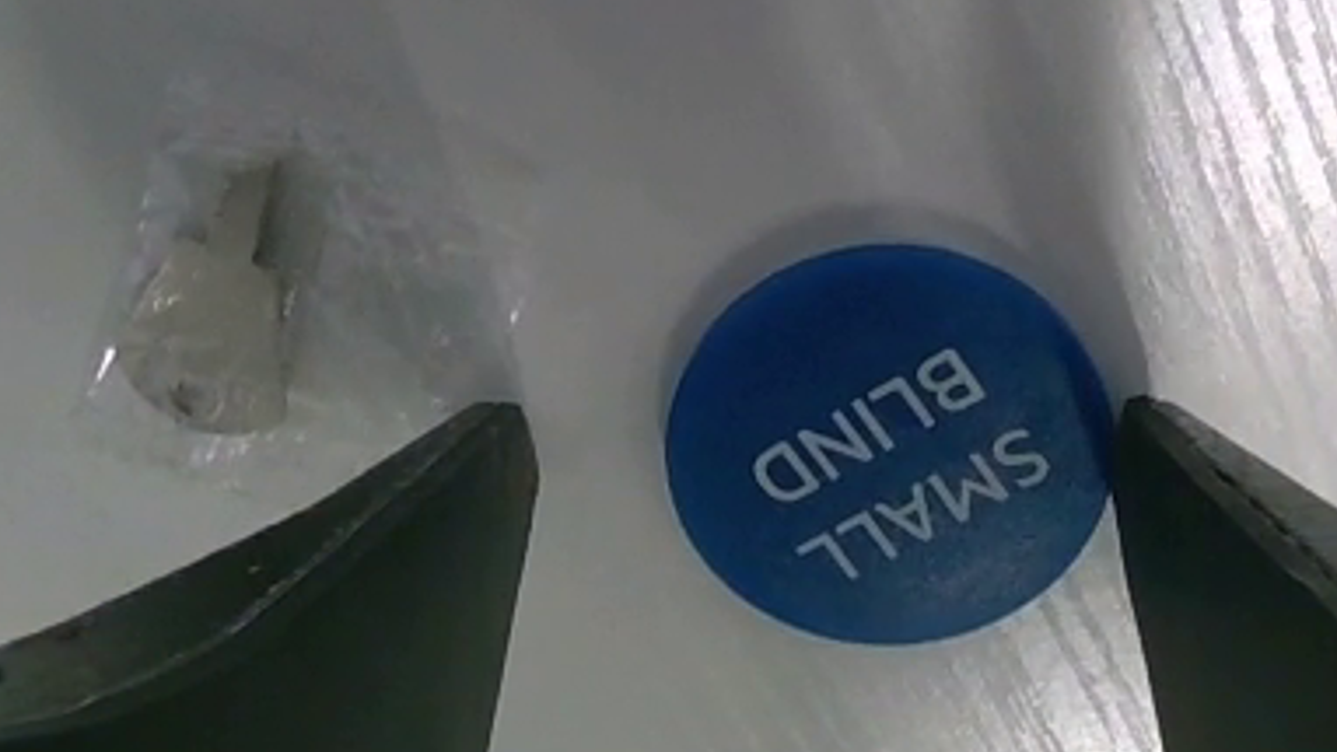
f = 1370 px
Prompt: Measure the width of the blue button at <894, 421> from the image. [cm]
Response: 4.8 cm

